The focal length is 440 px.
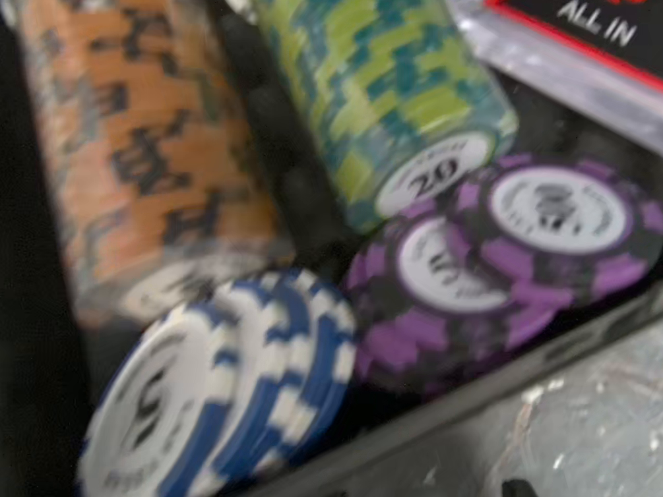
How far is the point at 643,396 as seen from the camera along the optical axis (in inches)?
3.84

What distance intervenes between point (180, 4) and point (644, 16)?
11.9 cm

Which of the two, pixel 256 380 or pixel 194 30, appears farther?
pixel 194 30

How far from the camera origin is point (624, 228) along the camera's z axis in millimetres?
77

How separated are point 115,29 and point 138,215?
0.134ft

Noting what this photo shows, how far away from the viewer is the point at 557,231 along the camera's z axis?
0.260ft

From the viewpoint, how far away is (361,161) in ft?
0.30

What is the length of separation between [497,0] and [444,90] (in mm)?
52

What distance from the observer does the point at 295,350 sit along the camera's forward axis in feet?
0.27

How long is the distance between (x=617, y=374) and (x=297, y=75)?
0.10m

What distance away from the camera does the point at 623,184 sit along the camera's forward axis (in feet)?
0.28

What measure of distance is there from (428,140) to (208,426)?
2.45 inches

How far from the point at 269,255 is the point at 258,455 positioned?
1.44 inches

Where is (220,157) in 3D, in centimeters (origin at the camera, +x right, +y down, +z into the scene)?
(-2.2, -1.8, 10.1)

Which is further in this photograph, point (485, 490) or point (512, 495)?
point (485, 490)

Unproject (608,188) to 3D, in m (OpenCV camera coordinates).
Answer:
(0.058, -0.012, 0.084)

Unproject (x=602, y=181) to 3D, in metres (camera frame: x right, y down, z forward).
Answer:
(0.058, -0.013, 0.085)

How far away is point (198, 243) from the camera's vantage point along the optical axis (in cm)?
9.1

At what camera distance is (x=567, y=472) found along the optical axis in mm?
98

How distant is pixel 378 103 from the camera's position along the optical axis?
0.09 m
